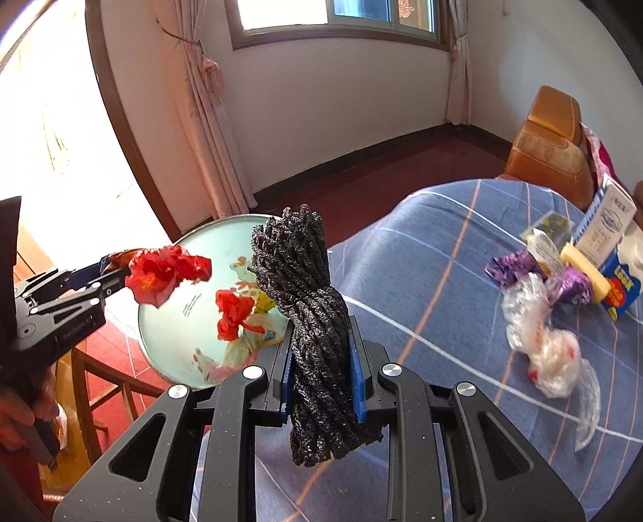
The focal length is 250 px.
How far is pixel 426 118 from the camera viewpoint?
5.528ft

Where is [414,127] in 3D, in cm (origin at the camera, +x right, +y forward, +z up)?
(77.3, 167.6, 109.8)

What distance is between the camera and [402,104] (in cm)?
144.8

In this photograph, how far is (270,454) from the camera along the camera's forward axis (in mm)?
146

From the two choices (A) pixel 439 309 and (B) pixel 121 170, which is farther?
(B) pixel 121 170

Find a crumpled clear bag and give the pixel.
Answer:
(546,345)

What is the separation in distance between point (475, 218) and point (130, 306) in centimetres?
140.8

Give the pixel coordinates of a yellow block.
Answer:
(593, 276)

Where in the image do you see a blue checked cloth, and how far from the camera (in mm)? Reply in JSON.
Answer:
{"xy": [422, 281], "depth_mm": 203}

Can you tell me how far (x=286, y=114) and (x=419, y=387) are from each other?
1.270 meters

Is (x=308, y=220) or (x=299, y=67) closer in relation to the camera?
(x=308, y=220)

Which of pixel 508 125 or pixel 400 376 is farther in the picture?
pixel 508 125

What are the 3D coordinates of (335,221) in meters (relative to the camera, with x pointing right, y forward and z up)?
(0.085, 1.218, 0.206)

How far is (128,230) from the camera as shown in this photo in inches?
56.21

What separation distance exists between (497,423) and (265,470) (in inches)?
8.10

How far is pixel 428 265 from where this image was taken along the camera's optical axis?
8.43 inches

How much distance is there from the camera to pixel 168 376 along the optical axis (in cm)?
17.2

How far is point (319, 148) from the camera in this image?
4.305 ft

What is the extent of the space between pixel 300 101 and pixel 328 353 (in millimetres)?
1283

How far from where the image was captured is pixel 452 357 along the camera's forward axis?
0.524 ft
